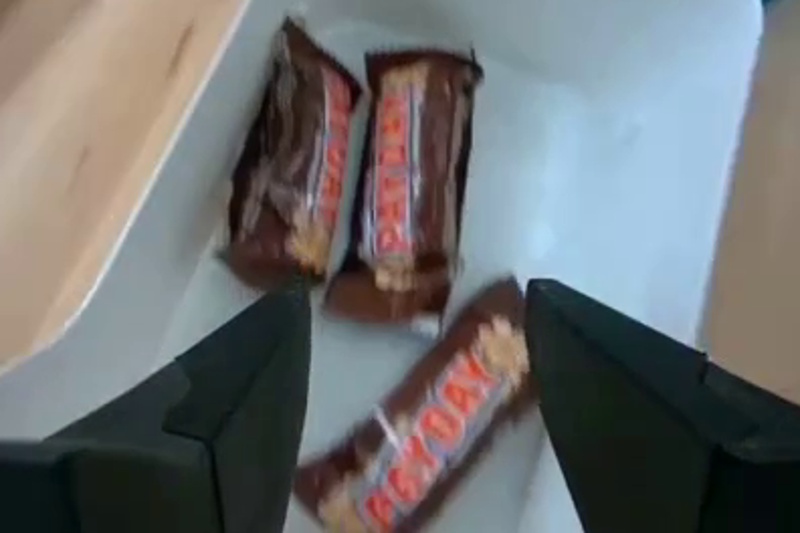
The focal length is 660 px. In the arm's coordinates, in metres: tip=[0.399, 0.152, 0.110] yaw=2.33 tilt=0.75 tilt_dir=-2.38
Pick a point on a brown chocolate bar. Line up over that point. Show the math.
Brown chocolate bar: at (388, 287)
Going straight down, the gripper lands at: (397, 377)
Offset right in the picture ≈ -0.003 m
Offset up in the picture ≈ 0.026 m
Picture right, in the arm's axes = (cos(yaw), sin(yaw)) = (cos(2.33), sin(2.33)) = (-0.688, 0.725)
Picture up, in the arm's axes = (-sin(yaw), cos(yaw)) = (-0.725, -0.688)
Move = offset right · picture right + offset up · picture up = -0.003 · (-0.688, 0.725) + 0.026 · (-0.725, -0.688) = (-0.017, -0.020) m
Target = tip + move = (0.399, 0.152) + (-0.017, -0.020) = (0.382, 0.132) m
Length of the move = √((-0.017)² + (-0.020)²) = 0.026 m
Lined up already (within 0.02 m)? 0.026 ≥ 0.02, so no
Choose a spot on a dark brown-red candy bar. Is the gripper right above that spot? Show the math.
Dark brown-red candy bar: at (376, 487)
Going straight down, the gripper lands at: (397, 377)
Offset right in the picture ≈ -0.006 m
Offset up in the picture ≈ -0.030 m
Picture right, in the arm's axes = (cos(yaw), sin(yaw)) = (cos(2.33), sin(2.33)) = (-0.688, 0.725)
Picture up, in the arm's axes = (-sin(yaw), cos(yaw)) = (-0.725, -0.688)
Move = offset right · picture right + offset up · picture up = -0.006 · (-0.688, 0.725) + (-0.030) · (-0.725, -0.688) = (0.026, 0.016) m
Target = tip + move = (0.399, 0.152) + (0.026, 0.016) = (0.425, 0.168) m
Length of the move = √(0.026² + 0.016²) = 0.031 m
Lined up (within 0.02 m)? 0.031 ≥ 0.02, so no
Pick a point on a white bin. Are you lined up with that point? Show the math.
White bin: at (613, 51)
Going straight down, the gripper lands at: (397, 377)
Offset right in the picture ≈ 0.074 m
Offset up in the picture ≈ 0.102 m
Picture right, in the arm's axes = (cos(yaw), sin(yaw)) = (cos(2.33), sin(2.33)) = (-0.688, 0.725)
Picture up, in the arm's axes = (-sin(yaw), cos(yaw)) = (-0.725, -0.688)
Move = offset right · picture right + offset up · picture up = 0.074 · (-0.688, 0.725) + 0.102 · (-0.725, -0.688) = (-0.125, -0.017) m
Target = tip + move = (0.399, 0.152) + (-0.125, -0.017) = (0.274, 0.135) m
Length of the move = √((-0.125)² + (-0.017)²) = 0.126 m
Lined up (within 0.02 m)? 0.126 ≥ 0.02, so no
